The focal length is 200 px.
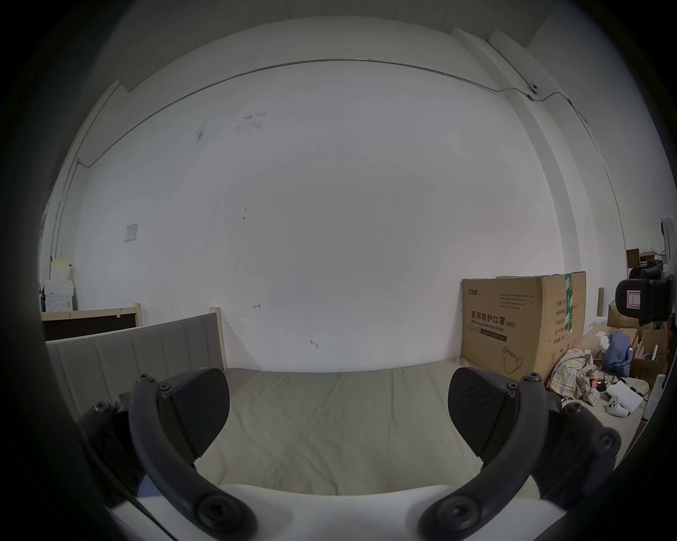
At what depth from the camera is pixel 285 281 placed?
111.7cm

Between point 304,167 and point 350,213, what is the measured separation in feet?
1.446

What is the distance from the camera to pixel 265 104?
47.62 inches

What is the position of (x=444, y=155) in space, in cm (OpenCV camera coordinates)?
(75.9, -83.2, 115.3)

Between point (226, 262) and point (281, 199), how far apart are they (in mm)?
524

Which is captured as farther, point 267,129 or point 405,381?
point 267,129

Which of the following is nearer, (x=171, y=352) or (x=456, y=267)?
(x=171, y=352)

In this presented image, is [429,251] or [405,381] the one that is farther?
[429,251]

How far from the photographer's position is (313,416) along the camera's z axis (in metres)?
0.623

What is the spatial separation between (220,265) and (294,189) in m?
0.670

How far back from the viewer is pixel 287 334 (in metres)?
1.097

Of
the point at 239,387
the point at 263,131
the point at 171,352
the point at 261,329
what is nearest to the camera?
the point at 171,352

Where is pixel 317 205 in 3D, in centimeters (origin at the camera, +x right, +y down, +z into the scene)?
(-12.5, -39.4, 114.4)

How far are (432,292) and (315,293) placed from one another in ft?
2.264

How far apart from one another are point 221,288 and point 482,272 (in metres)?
1.689

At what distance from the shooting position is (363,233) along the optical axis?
113.1 cm

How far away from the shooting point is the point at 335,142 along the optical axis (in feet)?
3.844

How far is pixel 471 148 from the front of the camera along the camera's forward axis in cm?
114.9

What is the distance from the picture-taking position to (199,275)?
1121mm

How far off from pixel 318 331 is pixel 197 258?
0.934 metres

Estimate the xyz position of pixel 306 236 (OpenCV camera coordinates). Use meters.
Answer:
(-0.184, -0.199, 1.132)

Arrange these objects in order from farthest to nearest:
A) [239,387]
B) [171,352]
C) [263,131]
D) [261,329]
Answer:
[263,131] → [261,329] → [239,387] → [171,352]

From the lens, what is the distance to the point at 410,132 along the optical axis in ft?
3.841
